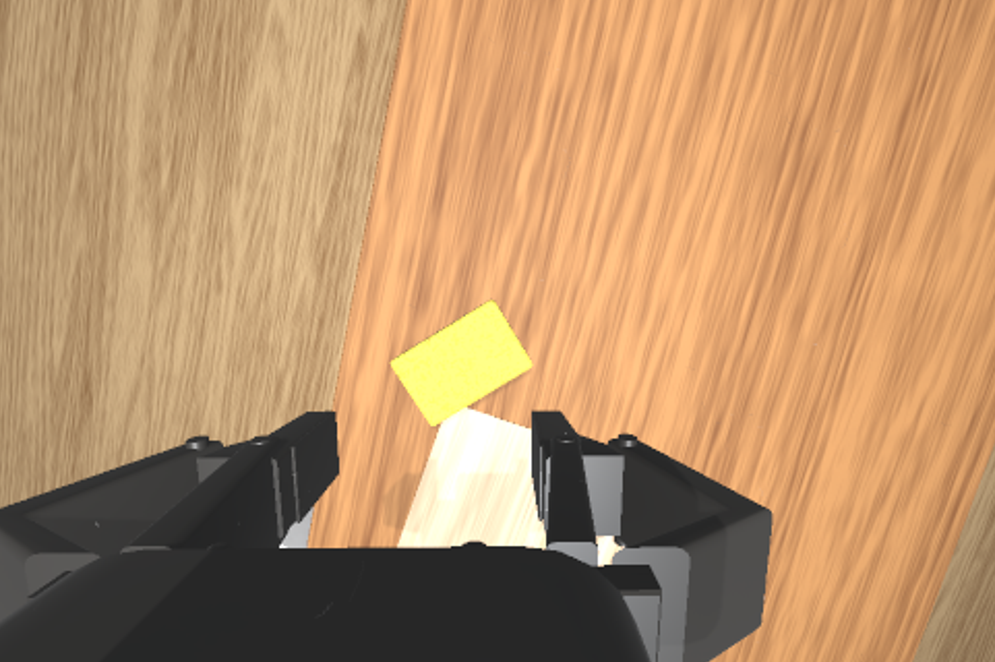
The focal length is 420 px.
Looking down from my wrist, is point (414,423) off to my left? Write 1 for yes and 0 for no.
1
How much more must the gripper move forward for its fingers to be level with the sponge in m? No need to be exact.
0.25 m
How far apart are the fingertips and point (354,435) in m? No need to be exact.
0.32 m
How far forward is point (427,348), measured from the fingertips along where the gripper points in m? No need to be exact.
0.25 m
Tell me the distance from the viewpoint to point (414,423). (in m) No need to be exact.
0.41 m
